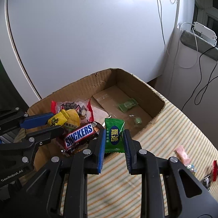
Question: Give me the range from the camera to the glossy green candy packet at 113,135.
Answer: 11.9 centimeters

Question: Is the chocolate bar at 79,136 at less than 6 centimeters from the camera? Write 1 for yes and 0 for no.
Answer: 0

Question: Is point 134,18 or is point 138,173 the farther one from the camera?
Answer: point 134,18

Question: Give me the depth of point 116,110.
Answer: 24.1 centimeters

